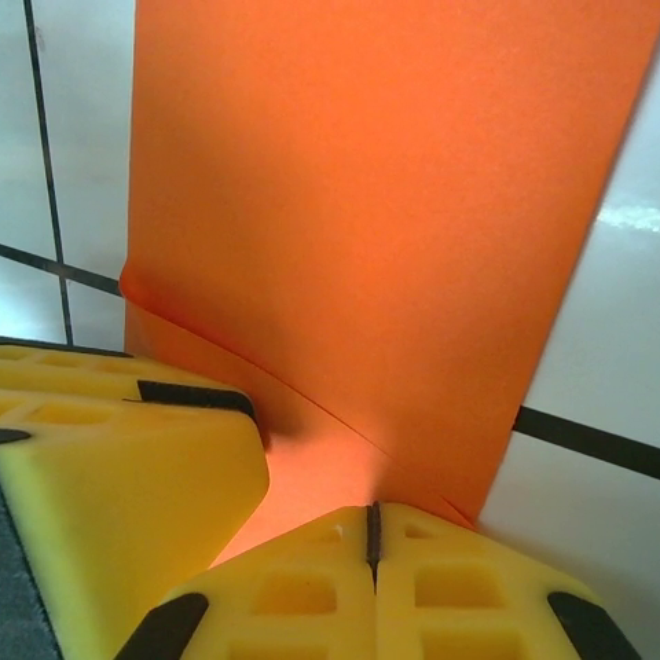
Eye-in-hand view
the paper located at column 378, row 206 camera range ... 8 centimetres.
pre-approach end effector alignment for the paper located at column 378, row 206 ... 0 centimetres right; 5 centimetres up.
